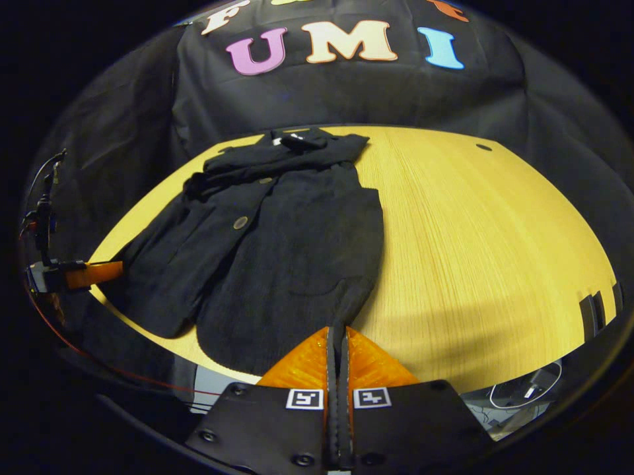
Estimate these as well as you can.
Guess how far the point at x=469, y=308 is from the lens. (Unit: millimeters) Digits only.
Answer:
145
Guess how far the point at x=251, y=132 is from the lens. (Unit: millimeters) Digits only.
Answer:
903
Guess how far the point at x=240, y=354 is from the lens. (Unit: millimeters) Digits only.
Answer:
139
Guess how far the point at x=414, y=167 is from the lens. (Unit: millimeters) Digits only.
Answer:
361
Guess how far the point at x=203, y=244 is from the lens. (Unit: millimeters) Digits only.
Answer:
243
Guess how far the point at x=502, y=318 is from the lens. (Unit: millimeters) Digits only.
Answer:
127
